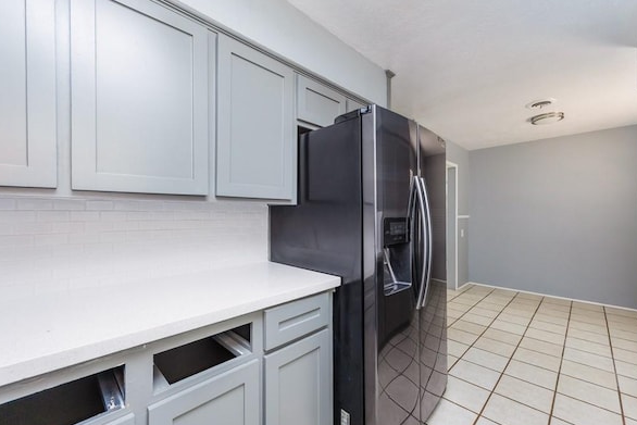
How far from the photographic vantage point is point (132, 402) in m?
0.80

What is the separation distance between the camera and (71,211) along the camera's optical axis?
1.21 m

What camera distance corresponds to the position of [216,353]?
1.24m

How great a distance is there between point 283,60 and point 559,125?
4.05 m

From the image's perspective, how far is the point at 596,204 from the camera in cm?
390

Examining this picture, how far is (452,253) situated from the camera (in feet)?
14.7

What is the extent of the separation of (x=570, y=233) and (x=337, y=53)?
440 cm

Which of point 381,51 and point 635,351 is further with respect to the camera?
point 635,351

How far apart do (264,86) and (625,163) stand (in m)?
4.93

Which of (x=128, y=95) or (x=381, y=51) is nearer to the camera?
(x=128, y=95)

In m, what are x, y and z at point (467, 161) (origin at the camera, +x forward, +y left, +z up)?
(5.02, -2.70, 0.92)

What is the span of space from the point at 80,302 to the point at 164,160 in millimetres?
611

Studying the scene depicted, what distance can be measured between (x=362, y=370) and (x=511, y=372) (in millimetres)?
1758

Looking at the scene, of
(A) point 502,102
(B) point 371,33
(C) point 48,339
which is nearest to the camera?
(C) point 48,339

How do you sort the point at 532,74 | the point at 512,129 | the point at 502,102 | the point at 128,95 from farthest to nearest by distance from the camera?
the point at 512,129, the point at 502,102, the point at 532,74, the point at 128,95

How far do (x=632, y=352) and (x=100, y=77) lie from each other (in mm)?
4359

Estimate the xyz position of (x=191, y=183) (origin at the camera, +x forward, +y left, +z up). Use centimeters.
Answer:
(122, 55, 13)

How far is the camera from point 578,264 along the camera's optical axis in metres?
4.02

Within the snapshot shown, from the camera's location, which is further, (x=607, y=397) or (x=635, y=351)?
(x=635, y=351)

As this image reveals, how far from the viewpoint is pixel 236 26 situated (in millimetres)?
1509

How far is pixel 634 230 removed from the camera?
3.66 m

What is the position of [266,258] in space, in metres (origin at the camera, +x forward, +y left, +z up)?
(1.90, 0.35, -0.31)

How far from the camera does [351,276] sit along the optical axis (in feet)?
4.54
